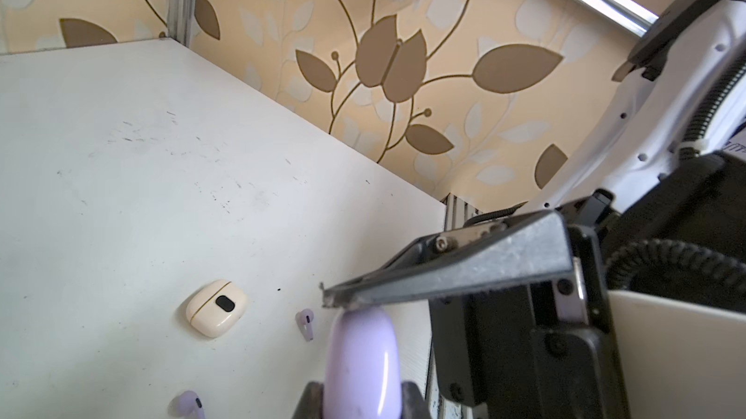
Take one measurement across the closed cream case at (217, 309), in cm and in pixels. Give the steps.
True size: about 4.6 cm
Edge pixels: (198, 290), (233, 325)
Apparent size = sqrt((233 - 198)^2 + (325 - 290)^2) = 49 px
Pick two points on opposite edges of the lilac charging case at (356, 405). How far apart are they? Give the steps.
True size: about 1.9 cm
Edge pixels: (322, 405), (401, 405)
Apparent size = 401 - 322 = 79 px
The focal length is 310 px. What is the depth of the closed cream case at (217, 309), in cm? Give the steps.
Distance = focal length * true size / apparent size = 310 * 4.6 / 49 = 29.1 cm
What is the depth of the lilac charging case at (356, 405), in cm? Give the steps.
Distance = focal length * true size / apparent size = 310 * 1.9 / 79 = 7.5 cm
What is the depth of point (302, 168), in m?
0.55
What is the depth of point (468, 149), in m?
0.68
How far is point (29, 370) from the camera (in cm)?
22.8
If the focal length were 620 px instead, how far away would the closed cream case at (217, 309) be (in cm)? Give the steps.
Distance = focal length * true size / apparent size = 620 * 4.6 / 49 = 58.2 cm
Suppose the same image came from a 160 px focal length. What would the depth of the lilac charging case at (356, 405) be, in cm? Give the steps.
Distance = focal length * true size / apparent size = 160 * 1.9 / 79 = 3.8 cm
